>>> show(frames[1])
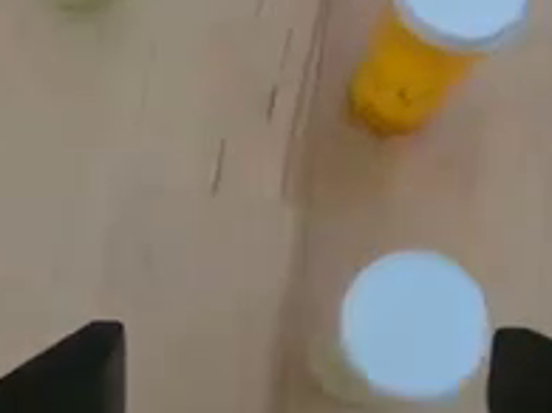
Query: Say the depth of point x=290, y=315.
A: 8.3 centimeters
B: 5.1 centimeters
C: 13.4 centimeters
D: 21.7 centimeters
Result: D
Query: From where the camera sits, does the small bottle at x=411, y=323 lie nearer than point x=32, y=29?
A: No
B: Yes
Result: B
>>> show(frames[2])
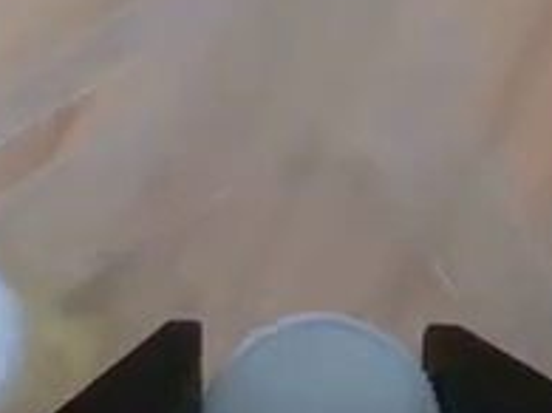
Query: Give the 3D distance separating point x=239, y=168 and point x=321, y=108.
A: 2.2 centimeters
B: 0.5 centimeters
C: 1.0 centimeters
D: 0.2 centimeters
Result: A
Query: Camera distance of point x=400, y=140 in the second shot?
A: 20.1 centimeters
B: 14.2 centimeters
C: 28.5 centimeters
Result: A
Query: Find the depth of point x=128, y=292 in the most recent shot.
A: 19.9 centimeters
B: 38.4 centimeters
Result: A
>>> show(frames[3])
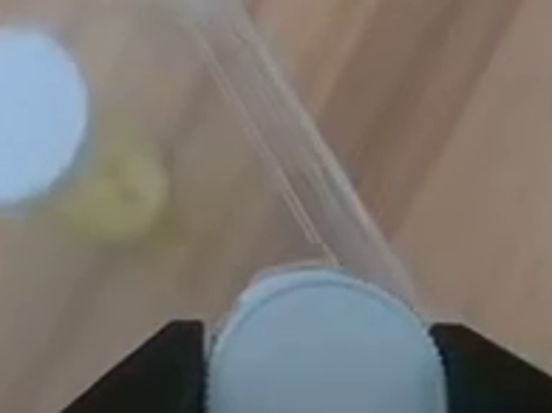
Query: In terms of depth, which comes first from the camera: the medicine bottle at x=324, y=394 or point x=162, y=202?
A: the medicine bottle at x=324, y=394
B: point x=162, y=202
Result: A
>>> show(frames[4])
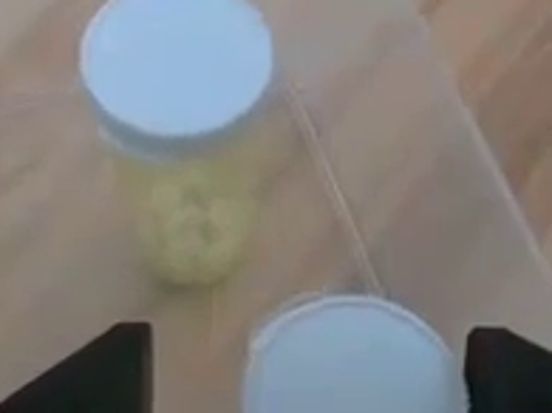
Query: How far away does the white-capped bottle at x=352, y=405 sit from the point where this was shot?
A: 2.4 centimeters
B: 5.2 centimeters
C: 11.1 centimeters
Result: C
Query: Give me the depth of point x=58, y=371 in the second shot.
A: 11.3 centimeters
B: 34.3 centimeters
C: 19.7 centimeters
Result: C
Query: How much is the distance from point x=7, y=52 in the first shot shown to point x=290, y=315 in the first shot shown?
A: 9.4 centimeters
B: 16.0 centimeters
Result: A
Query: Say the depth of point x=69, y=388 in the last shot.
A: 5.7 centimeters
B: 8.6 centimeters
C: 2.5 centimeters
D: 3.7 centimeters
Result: B
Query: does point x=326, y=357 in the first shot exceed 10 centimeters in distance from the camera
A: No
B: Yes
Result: B
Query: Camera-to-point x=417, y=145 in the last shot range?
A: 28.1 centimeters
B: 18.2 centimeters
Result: B
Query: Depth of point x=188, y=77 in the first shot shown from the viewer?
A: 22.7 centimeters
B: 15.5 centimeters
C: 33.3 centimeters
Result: A
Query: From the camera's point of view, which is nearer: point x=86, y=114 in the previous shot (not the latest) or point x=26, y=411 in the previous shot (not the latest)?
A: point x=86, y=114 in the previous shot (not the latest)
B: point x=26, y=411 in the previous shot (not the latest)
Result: A
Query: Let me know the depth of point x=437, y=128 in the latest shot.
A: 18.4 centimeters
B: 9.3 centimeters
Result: A
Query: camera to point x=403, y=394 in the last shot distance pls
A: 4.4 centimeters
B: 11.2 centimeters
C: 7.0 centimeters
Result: B
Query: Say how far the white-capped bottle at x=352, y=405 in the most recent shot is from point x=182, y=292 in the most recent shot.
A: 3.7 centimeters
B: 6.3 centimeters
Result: B
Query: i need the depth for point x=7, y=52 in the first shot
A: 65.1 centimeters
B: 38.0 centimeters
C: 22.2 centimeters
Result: C
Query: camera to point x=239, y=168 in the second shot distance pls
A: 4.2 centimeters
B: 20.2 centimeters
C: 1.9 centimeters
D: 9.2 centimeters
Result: B
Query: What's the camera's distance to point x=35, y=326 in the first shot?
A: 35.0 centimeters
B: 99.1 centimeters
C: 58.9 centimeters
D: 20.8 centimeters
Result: D
